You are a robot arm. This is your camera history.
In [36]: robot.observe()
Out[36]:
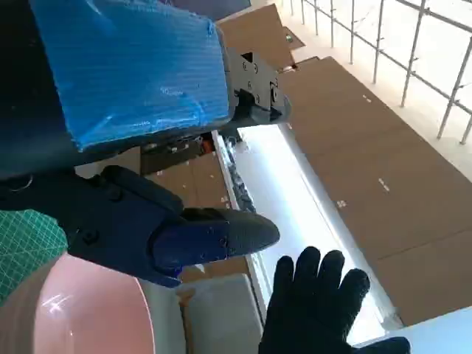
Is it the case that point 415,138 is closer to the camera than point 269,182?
Yes
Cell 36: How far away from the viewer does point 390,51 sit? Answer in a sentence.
Relative to the camera, point 390,51 sits at a depth of 3.12 m.
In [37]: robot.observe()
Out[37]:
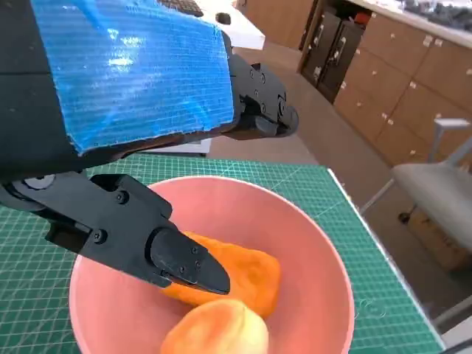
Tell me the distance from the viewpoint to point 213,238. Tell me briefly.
The range from the camera to point 213,238 is 0.30 m.
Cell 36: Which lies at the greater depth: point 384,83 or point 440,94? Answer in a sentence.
Comparing point 384,83 with point 440,94, the object at greater depth is point 384,83.
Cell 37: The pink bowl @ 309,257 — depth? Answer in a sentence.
Relative to the camera, the pink bowl @ 309,257 sits at a depth of 0.25 m.
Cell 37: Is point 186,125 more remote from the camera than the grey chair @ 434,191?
No
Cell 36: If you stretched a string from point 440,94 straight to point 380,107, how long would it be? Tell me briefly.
Between point 440,94 and point 380,107, the distance is 0.58 m.
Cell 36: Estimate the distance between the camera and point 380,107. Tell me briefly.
The distance between the lens and point 380,107 is 2.64 m.
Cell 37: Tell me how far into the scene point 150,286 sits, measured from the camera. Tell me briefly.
The distance between the lens and point 150,286 is 0.25 m.
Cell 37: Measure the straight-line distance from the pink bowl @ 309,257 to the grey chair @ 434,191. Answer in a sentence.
A straight line from the pink bowl @ 309,257 to the grey chair @ 434,191 would be 1.12 m long.
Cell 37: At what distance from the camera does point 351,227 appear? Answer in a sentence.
From the look of it, point 351,227 is 0.41 m from the camera.
